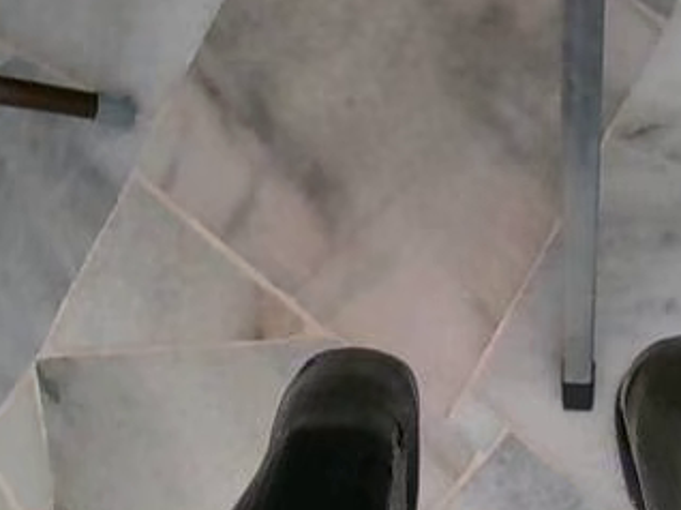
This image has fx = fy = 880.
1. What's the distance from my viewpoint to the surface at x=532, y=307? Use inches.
24
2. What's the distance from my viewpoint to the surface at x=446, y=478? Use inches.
25
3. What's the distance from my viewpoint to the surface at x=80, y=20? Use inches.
29
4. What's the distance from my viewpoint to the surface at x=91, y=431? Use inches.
28
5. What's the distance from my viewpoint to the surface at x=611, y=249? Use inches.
24
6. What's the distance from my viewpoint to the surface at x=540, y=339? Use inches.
24
